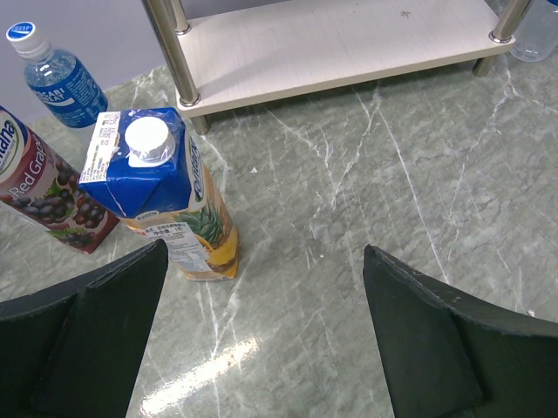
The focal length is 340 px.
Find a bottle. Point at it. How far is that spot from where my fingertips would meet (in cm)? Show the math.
Where the fingertips would meet: pixel (264, 251), depth ≈ 14.9 cm
Bottle: pixel (55, 74), depth ≈ 36.8 cm
Forward = object depth - fingertip depth = 36.8 - 14.9 = 21.9 cm
Right of the fingertips ≈ -23.7 cm
Down from the fingertips ≈ -16.7 cm
Distance = √(forward² + right² + down²) = √(21.9² + (-23.7)² + (-16.7)²) = 36.3 cm
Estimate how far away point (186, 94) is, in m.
0.459
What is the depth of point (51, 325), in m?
0.075
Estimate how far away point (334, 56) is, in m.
0.500
